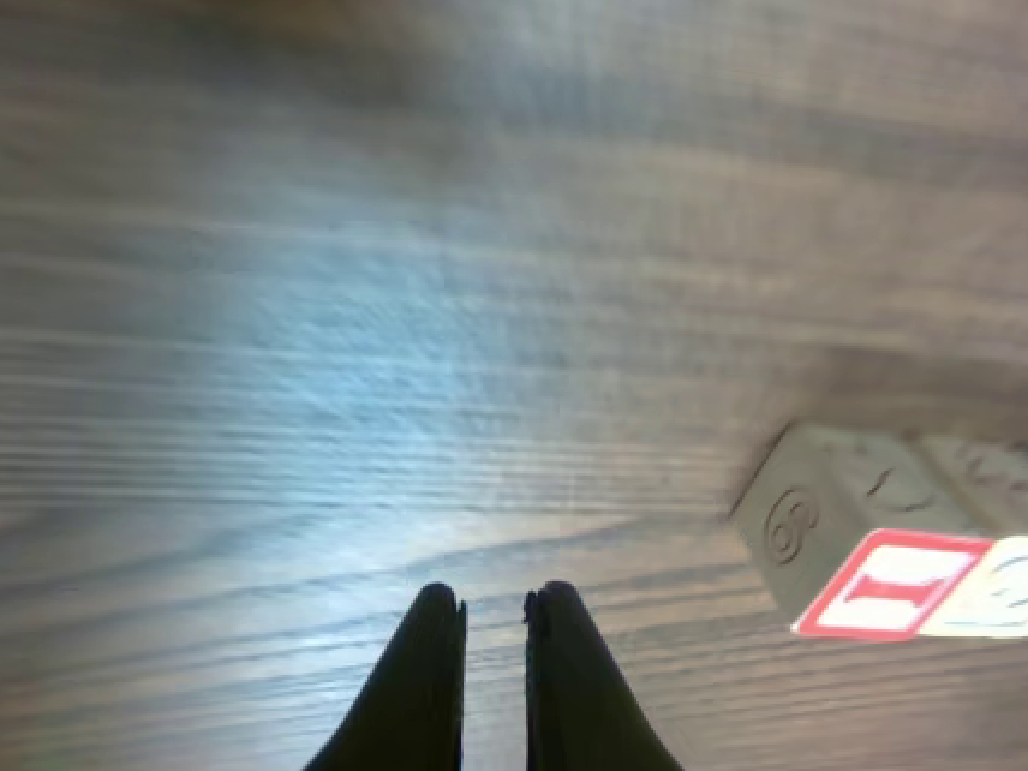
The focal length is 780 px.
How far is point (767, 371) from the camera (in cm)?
15.1
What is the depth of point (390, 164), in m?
0.116
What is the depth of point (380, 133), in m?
0.113
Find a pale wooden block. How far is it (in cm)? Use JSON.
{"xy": [863, 539], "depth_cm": 13.8}
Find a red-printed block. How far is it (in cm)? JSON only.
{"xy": [901, 572], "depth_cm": 14.3}
